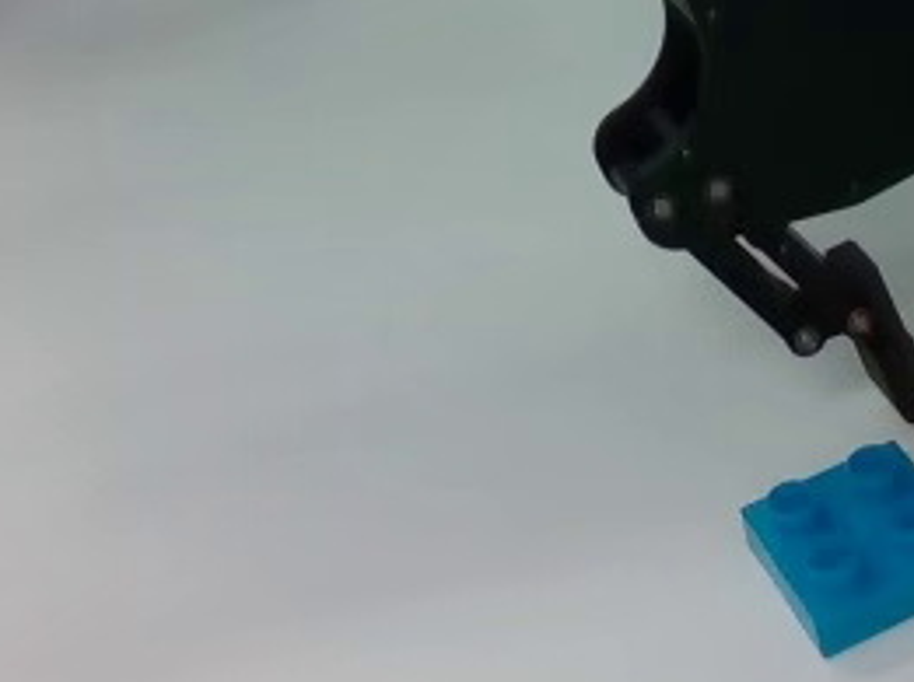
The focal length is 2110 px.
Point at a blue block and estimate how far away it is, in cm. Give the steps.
Pixel: (859, 543)
Edge pixels: (828, 470), (900, 622)
Apparent span = sqrt((900 - 828)^2 + (622 - 470)^2) = 168 px
True span ≈ 3.0 cm
Distance from the camera = focal length * true span / apparent span = 2110 * 3.0 / 168 = 37.7 cm
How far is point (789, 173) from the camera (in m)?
0.339
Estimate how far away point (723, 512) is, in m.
0.393
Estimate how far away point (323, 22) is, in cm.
59.2
